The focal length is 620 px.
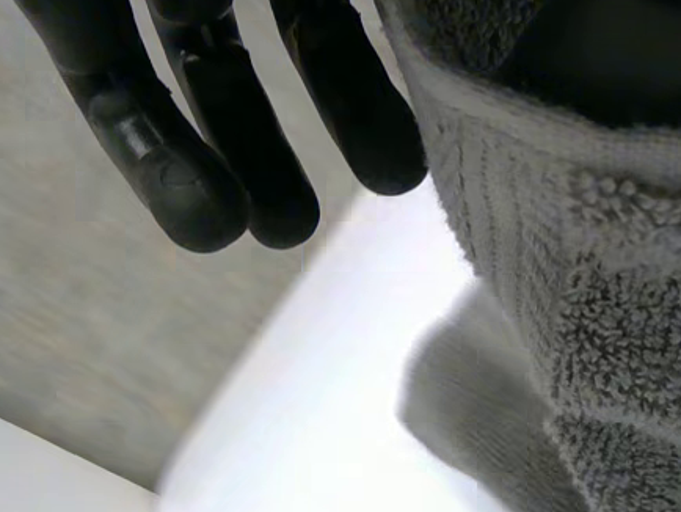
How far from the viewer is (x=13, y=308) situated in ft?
2.313

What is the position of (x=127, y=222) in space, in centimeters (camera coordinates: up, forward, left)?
(3.9, 72.2, 24.3)

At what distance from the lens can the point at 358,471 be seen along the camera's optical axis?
1.323 ft

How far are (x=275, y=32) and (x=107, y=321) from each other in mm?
391

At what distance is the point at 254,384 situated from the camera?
678 millimetres

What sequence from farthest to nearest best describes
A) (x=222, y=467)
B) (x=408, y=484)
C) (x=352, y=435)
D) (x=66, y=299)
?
(x=66, y=299) > (x=222, y=467) > (x=352, y=435) > (x=408, y=484)

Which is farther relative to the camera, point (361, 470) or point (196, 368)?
point (196, 368)

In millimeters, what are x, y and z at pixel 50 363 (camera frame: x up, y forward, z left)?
(-123, 724, 330)

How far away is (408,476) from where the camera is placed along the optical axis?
0.358m

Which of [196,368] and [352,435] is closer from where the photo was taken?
[352,435]

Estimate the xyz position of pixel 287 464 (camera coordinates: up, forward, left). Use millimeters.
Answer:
(-165, 494, 41)

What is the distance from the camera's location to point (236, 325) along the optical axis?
2.531 ft

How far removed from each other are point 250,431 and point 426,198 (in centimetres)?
28.1

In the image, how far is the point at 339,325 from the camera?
22.56 inches

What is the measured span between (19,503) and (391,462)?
411 mm

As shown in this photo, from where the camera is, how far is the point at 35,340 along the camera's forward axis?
71.6 centimetres

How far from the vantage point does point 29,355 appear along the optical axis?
2.350 feet

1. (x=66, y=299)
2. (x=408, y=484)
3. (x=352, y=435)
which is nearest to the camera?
(x=408, y=484)

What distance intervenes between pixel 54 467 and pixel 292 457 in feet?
1.102

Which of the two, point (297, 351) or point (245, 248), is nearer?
point (297, 351)

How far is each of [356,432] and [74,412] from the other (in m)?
0.447

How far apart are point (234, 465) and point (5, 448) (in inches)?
10.16

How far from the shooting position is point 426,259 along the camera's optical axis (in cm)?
49.9
